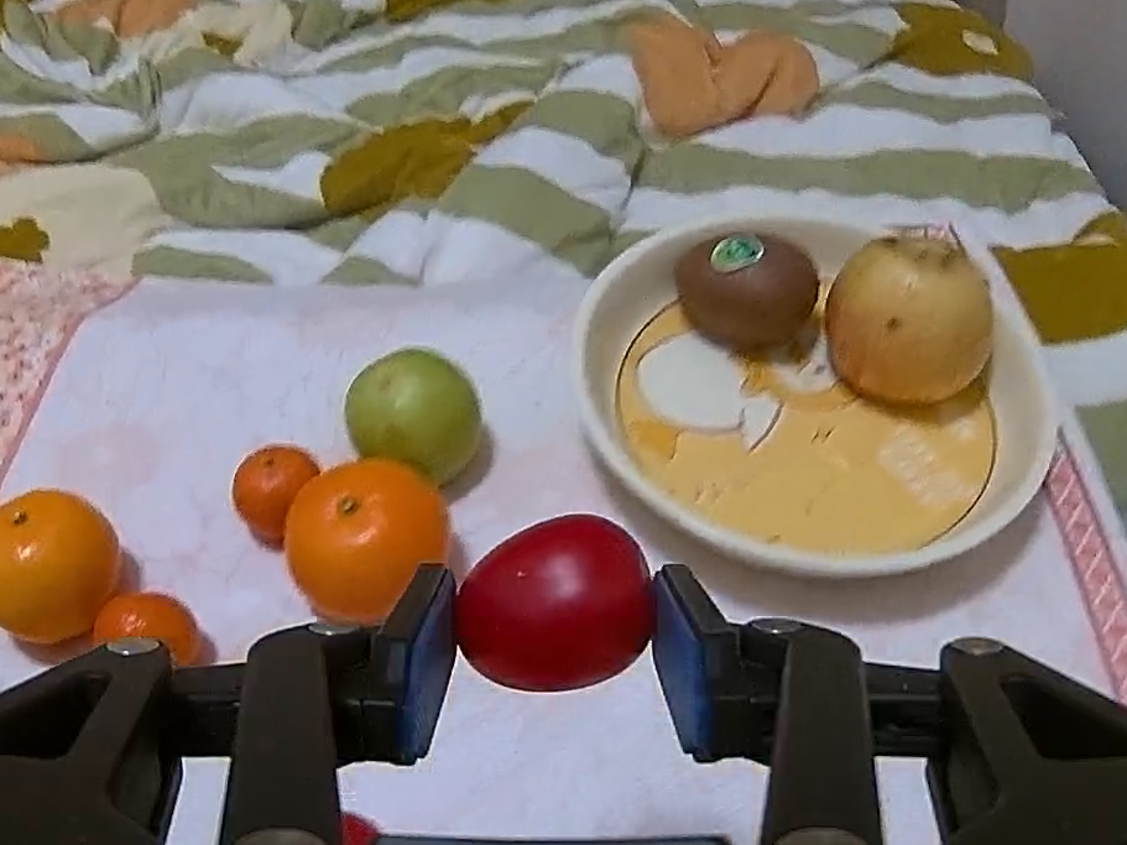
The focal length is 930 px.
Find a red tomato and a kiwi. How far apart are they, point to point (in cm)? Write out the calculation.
Red tomato: pixel (558, 603), depth ~ 13.3 cm
Kiwi: pixel (751, 290), depth ~ 37.9 cm
Difference across the image ~ 10.7 cm
Depth difference = 37.9 - 13.3 = 24.6 cm
Total distance = sqrt(difference across the image**2 + depth difference**2) = sqrt(10.7**2 + 24.6**2) = 26.8 cm
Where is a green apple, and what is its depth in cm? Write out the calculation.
Location: (413, 407)
Opposite edges: (350, 384), (481, 435)
Size in pixels = sqrt((481 - 350)**2 + (435 - 384)**2) = 141 px
Actual size ~ 5.3 cm
Distance from the camera = focal length * actual size / size in pixels = 930 * 5.3 / 141 = 35.0 cm
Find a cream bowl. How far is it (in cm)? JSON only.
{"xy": [634, 285], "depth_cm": 40.5}
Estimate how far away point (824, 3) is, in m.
1.11
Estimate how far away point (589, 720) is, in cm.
28.9
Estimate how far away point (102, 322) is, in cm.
43.9
